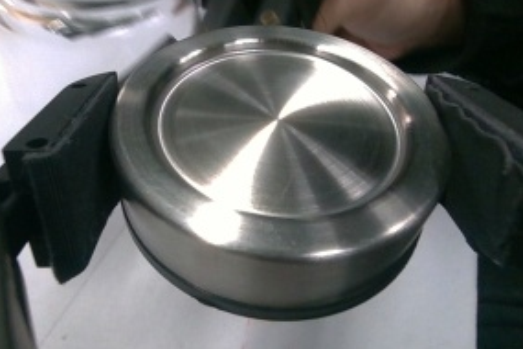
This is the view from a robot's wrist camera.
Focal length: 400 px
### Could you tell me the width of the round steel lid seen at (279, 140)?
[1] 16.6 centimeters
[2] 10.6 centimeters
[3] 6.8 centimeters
[3]

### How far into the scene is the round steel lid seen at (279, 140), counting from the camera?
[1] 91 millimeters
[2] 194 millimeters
[1]

